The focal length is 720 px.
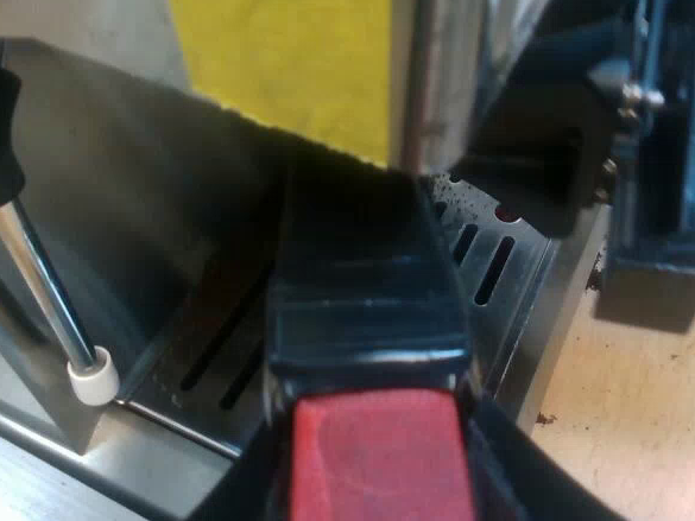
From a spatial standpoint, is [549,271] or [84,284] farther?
[549,271]

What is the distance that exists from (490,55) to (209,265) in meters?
0.221

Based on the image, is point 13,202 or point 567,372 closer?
point 13,202

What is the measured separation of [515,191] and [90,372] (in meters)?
0.133

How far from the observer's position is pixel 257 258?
0.284 m

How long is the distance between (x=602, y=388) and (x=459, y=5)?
0.919ft

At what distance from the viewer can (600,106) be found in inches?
5.88

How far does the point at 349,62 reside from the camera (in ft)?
0.243

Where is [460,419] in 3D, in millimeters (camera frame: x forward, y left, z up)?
(99, -15, -22)

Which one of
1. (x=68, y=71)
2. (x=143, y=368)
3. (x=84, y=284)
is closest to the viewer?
(x=68, y=71)

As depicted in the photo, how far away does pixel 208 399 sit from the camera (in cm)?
24.7

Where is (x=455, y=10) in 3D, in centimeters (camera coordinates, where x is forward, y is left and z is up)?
(6.5, -1.0, 2.2)

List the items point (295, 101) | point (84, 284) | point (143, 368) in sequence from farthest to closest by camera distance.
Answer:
point (143, 368) > point (84, 284) > point (295, 101)

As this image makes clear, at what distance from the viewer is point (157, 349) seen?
258 millimetres

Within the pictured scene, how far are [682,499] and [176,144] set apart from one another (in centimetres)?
23.3

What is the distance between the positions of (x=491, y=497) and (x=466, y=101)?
0.151 feet

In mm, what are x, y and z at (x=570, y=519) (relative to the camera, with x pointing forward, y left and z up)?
(76, -24, -27)

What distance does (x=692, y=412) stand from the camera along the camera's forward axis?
1.005ft

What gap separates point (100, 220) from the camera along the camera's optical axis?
0.209m

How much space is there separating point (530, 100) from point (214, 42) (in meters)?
0.092

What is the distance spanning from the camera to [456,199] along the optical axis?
30.6 centimetres

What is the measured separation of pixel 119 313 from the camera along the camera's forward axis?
23.4 cm
